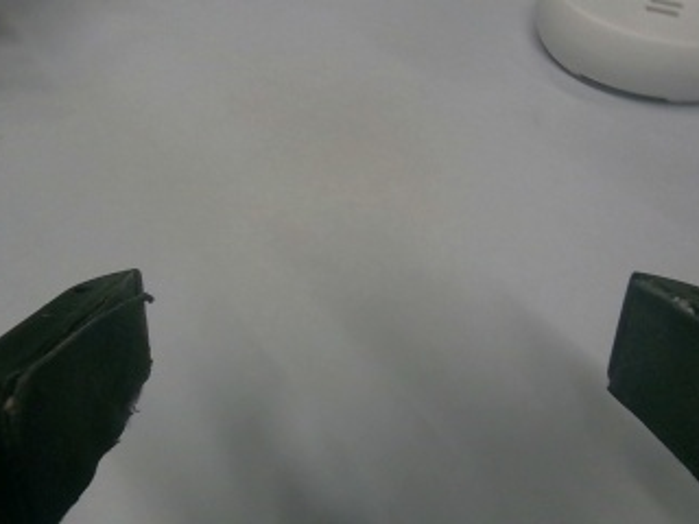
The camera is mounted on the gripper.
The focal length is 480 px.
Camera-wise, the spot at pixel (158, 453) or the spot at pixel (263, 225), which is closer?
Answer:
the spot at pixel (158, 453)
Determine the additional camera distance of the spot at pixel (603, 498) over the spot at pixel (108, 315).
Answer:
0.05 m
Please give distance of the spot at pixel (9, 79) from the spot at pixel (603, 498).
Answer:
0.32 m
